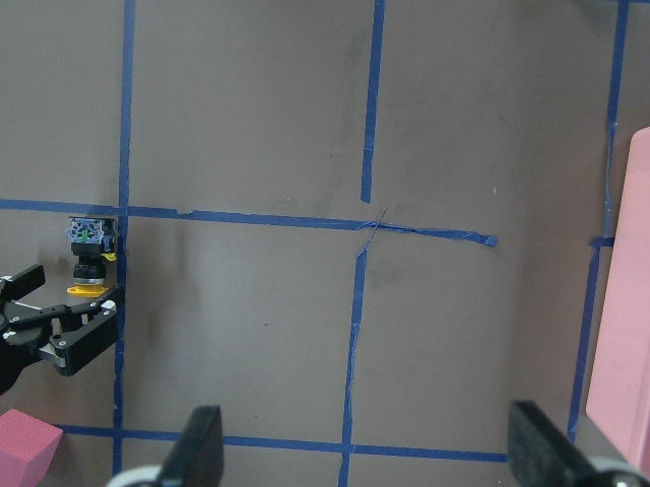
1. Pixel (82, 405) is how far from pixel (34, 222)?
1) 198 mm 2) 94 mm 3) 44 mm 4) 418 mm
1
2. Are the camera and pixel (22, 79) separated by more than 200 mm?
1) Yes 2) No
1
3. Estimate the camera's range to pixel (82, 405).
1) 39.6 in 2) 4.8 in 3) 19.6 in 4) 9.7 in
3
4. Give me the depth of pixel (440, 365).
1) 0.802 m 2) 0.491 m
2
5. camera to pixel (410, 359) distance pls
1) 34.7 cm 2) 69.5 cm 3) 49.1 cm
3
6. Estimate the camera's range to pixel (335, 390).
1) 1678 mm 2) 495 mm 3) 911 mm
2
